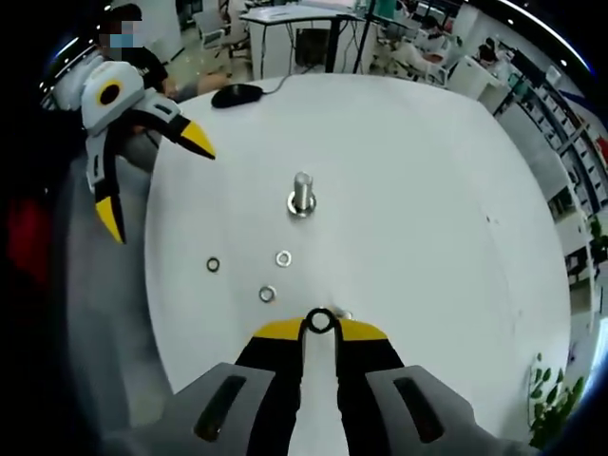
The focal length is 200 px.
### Compare the depth of the spot at pixel <269, 237> and the spot at pixel <355, 150>. Which is farther?
[A] the spot at pixel <269, 237> [B] the spot at pixel <355, 150>
B

### How far would I have to move to get from the spot at pixel <364, 239> to the spot at pixel <361, 184> in a straight line?
[A] 2.2 cm [B] 4.3 cm [C] 16.5 cm [D] 8.4 cm
D

### What's the straight distance from the spot at pixel <322, 59> over to the spot at pixel <269, 237>?
[A] 868.2 cm [B] 451.9 cm [C] 235.2 cm
C

### Please tell me the depth of the spot at pixel <396, 101> as seen from the camera.
[A] 65.9 cm [B] 113.5 cm [C] 38.3 cm [D] 22.2 cm
C

### From the camera's point of view, is the spot at pixel <322, 59> more than 300 cm away?
[A] Yes [B] No
B

